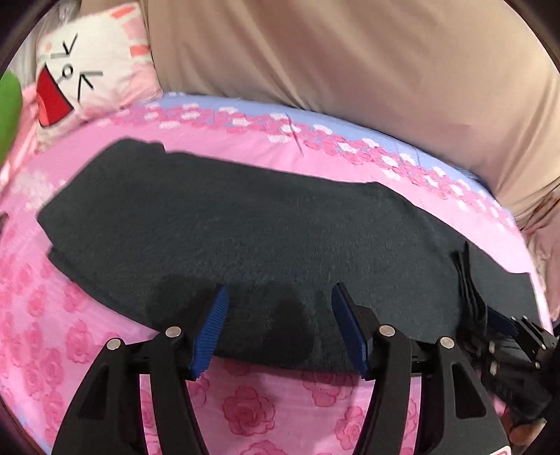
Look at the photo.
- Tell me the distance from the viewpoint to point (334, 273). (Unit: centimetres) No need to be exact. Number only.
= 16
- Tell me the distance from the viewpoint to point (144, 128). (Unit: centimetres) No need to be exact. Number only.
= 29
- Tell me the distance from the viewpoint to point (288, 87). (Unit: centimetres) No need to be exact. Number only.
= 40
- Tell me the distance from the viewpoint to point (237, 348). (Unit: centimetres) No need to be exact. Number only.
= 12
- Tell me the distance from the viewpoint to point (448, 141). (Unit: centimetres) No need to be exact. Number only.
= 38
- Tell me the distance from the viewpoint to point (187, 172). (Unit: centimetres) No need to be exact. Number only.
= 20
